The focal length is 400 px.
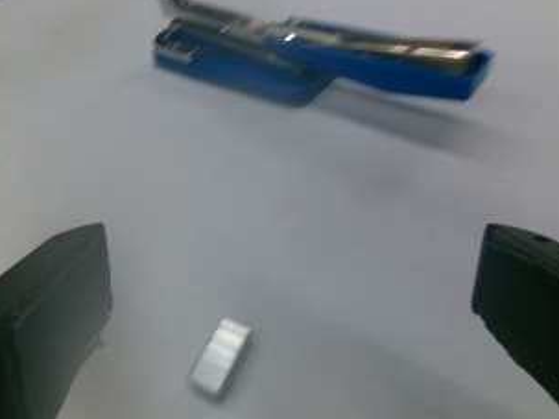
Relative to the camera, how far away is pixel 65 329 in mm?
68

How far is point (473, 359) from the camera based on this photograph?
0.134m

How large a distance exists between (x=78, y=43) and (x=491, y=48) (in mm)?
311

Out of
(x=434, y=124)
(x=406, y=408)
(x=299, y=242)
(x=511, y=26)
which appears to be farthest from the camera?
(x=511, y=26)

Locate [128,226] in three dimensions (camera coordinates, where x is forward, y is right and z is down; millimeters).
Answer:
(190, -74, 8)

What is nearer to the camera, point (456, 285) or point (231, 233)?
point (456, 285)

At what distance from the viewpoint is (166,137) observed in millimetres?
230

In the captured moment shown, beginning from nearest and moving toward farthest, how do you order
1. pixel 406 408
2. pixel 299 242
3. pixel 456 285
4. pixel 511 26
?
pixel 406 408, pixel 456 285, pixel 299 242, pixel 511 26

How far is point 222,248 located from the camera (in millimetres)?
175

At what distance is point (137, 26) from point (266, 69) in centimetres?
16.5

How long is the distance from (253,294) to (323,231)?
0.133 ft

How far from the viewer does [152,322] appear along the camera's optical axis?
0.514 feet

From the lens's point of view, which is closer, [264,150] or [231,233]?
[231,233]

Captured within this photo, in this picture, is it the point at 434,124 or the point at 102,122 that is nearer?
the point at 434,124

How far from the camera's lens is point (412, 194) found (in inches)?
7.05

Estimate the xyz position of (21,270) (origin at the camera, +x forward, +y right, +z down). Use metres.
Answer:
(0.066, -0.045, 0.011)

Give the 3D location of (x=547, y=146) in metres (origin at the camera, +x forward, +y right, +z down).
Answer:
(0.186, 0.119, -0.028)

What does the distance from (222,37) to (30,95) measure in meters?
0.157

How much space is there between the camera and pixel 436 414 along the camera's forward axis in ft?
0.410

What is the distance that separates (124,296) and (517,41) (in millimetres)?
254

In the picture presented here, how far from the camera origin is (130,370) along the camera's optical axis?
145mm

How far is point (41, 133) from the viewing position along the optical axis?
252 millimetres

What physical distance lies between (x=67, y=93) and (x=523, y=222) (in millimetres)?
289
